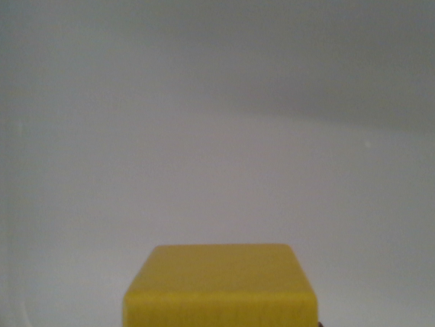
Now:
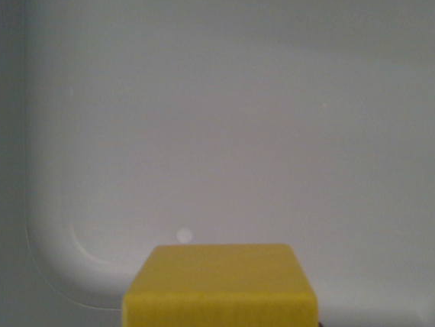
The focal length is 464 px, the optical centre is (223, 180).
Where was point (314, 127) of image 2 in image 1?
[352, 174]
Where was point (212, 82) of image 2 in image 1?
[210, 112]
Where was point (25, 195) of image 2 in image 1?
out of view
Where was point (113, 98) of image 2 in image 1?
[72, 134]
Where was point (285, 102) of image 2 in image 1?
[312, 139]
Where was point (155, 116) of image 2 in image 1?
[131, 158]
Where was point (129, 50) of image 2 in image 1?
[94, 67]
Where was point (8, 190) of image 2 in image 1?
out of view
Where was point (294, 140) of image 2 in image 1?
[324, 191]
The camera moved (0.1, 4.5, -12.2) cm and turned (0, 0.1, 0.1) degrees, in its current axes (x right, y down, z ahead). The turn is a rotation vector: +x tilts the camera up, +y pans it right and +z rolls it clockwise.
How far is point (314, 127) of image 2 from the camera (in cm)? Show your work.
Same point in image 1: (352, 174)
Lens distortion: small
With the camera's turn undone = (352, 174) rotated by (0, -0.1, -0.1) degrees = (351, 174)
Shift in y = 174 - 127 = 47 px
Pixels from centre = 174 - 180 = -6 px
Depth = (focal length × move down - pixels from centre × move ahead) / shift = (464 × 4.5 - (-6) × (-12.2)) / 47 = (2088 - 73.2) / 47 = 2014.8 / 47 = 42.9 cm
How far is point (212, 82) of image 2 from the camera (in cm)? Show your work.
Same point in image 1: (210, 112)
Lens distortion: small
With the camera's turn undone = (210, 112) rotated by (0, -0.1, -0.1) degrees = (209, 112)
Shift in y = 112 - 82 = 30 px
Pixels from centre = 112 - 180 = -68 px
Depth = (focal length × move down - pixels from centre × move ahead) / shift = (464 × 4.5 - (-68) × (-12.2)) / 30 = (2088 - 829.6) / 30 = 1258.4 / 30 = 41.9 cm
